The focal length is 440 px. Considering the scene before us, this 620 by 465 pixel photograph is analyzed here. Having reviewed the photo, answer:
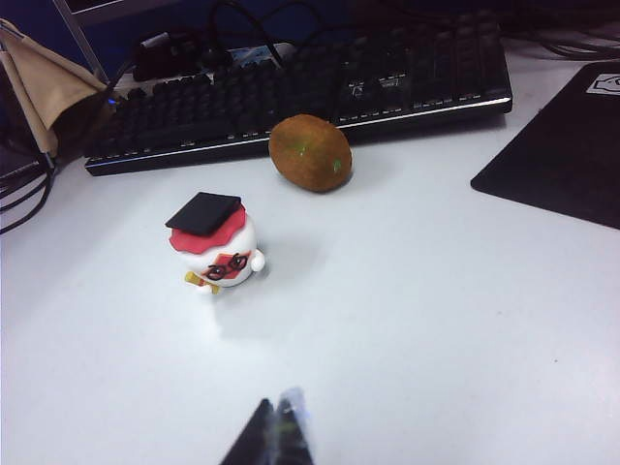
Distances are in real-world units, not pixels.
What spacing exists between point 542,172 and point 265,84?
0.278 m

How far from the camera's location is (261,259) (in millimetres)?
285

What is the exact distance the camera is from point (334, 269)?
288 millimetres

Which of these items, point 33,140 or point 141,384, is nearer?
point 141,384

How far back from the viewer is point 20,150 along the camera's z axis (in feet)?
1.696

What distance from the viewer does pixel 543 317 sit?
0.742ft

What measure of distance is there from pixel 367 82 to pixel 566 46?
0.677 ft

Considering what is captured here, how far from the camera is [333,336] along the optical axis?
249 mm

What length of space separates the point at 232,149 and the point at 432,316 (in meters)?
0.267

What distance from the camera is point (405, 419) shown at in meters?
0.205

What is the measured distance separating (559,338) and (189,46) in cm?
55.4

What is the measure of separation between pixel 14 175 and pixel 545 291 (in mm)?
576

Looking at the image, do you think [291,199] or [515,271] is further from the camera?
[291,199]

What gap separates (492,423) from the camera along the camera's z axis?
0.194 m

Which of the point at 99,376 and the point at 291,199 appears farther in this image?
the point at 291,199

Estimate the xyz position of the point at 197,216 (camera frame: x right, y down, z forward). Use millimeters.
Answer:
(-74, -9, 277)

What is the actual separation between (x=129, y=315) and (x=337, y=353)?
155mm

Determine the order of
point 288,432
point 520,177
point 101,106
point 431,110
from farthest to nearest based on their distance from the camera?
1. point 101,106
2. point 431,110
3. point 520,177
4. point 288,432

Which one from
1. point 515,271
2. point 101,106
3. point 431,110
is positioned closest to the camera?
point 515,271

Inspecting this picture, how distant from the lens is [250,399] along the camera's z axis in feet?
0.763

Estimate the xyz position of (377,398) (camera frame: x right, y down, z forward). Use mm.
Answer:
(30, 82, 216)

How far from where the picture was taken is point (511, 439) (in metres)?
0.188

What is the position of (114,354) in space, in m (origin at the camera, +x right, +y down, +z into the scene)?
(-0.127, 0.078, 0.281)
